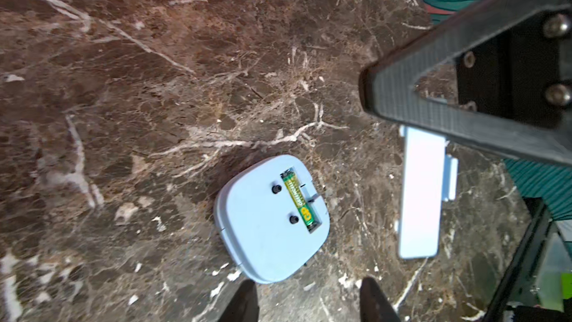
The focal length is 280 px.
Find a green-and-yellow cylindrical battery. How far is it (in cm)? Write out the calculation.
Pixel: (299, 200)
Endpoints: (286, 170), (314, 227)
Size in pixels = √((314 - 286)² + (227 - 170)²) = 64 px
Real size ≈ 5.7 cm
Depth = focal length · real size / size in pixels = 280 · 5.7 / 64 = 24.9 cm
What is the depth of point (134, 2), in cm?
27.1
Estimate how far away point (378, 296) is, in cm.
8.3
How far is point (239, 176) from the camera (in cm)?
24.1
